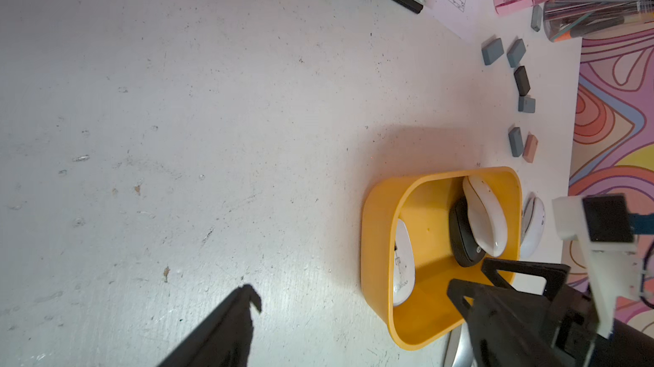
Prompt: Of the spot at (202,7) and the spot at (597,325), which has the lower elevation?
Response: The spot at (202,7).

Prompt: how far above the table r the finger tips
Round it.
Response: About 17 cm.

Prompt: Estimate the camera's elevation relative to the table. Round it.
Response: About 25 cm.

